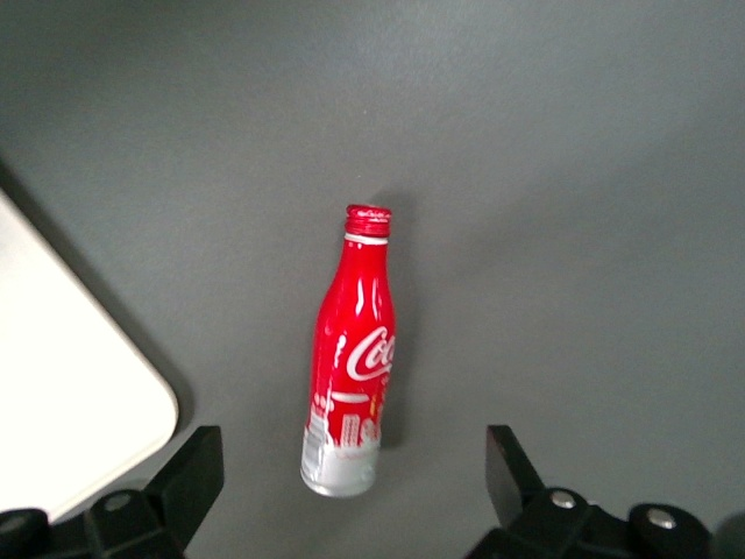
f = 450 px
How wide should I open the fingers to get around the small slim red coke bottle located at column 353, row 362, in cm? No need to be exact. The small slim red coke bottle located at column 353, row 362: about 5 centimetres.
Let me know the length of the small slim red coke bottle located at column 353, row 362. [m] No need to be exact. Estimated 0.18 metres.
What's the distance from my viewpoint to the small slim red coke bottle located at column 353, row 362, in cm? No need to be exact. I'd say 26 centimetres.
